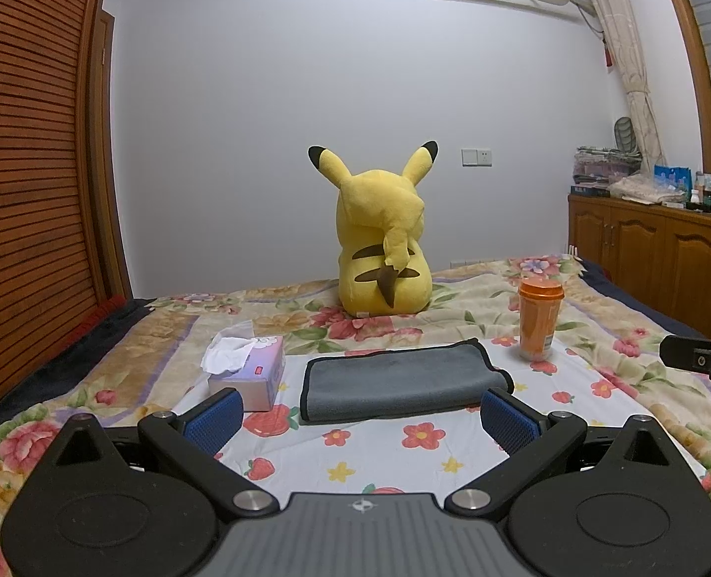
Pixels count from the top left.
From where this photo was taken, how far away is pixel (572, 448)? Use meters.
0.08

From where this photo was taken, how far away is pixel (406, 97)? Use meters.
1.71

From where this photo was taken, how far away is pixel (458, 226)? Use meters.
1.91

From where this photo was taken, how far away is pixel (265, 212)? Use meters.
1.82

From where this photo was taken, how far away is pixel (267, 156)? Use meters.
1.75

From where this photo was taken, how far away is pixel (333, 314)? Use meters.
0.95

